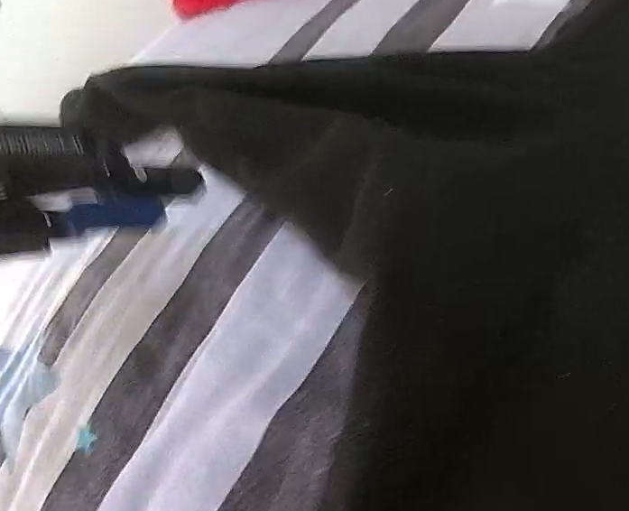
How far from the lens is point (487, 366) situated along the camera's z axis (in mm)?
150

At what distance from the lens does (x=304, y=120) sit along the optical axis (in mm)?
265

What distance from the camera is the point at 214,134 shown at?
0.963 ft

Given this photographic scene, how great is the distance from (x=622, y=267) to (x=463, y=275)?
0.049m

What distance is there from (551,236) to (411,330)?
53 millimetres

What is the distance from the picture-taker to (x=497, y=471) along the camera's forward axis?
0.133 meters

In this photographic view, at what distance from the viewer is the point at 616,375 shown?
0.422ft

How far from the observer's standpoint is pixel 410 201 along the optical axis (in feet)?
0.643

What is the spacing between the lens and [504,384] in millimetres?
145

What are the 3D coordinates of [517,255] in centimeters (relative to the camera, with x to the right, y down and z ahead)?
(6.1, -0.2, 16.3)

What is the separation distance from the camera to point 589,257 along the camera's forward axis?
0.153m

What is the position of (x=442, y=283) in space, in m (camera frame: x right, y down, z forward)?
(0.039, 0.008, 0.170)

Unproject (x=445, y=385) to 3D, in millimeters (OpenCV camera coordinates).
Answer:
(37, 36, 152)

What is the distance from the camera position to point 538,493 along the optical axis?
12.4 centimetres
